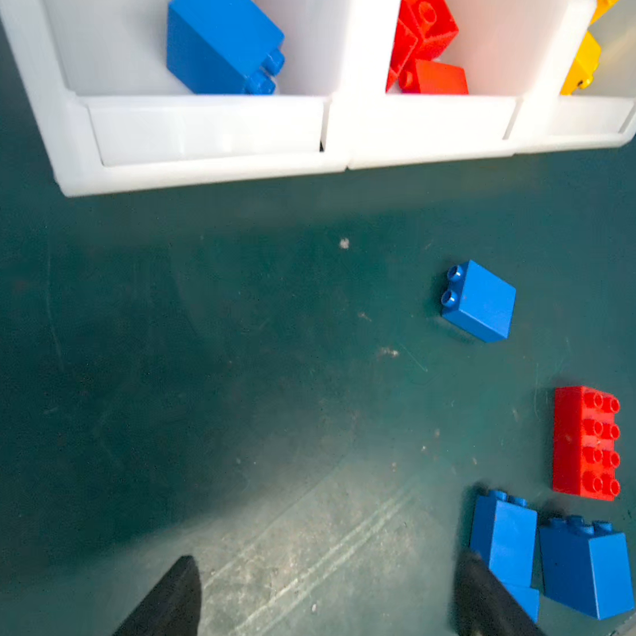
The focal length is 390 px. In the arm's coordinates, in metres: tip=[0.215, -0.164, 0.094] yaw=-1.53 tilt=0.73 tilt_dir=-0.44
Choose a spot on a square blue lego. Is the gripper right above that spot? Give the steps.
Square blue lego: at (479, 297)
Spot straight below the gripper: (247, 486)
Offset right in the picture: about 0.128 m
Offset up in the picture: about 0.090 m
Picture right, in the arm's axes = (cos(yaw), sin(yaw)) = (cos(-1.53), sin(-1.53)) = (0.041, -0.999)
Picture up, in the arm's axes = (-sin(yaw), cos(yaw)) = (0.999, 0.041)
Move = offset right * picture right + offset up * picture up = 0.128 * (0.041, -0.999) + 0.090 * (0.999, 0.041) = (0.095, -0.124) m
New position = tip + move = (0.215, -0.164) + (0.095, -0.124) = (0.310, -0.288) m
Distance to move = sqrt(0.095^2 + (-0.124)^2) = 0.156 m
Lined up (within 0.02 m)? 0.156 >= 0.02, so no
